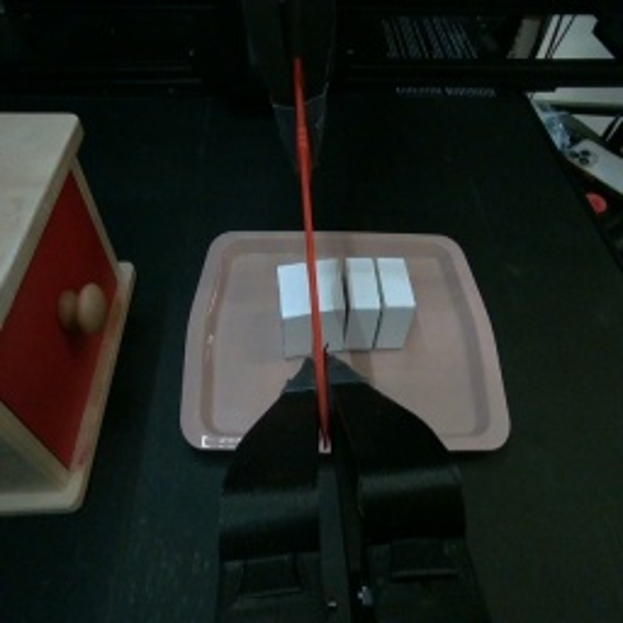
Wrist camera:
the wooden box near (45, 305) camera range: 203 mm.
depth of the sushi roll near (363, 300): 232 mm.
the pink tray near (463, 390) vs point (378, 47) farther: Point (378, 47).
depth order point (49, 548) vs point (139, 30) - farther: Point (139, 30).
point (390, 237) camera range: 318 mm.
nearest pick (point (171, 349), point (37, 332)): Point (37, 332).
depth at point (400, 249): 314 mm.
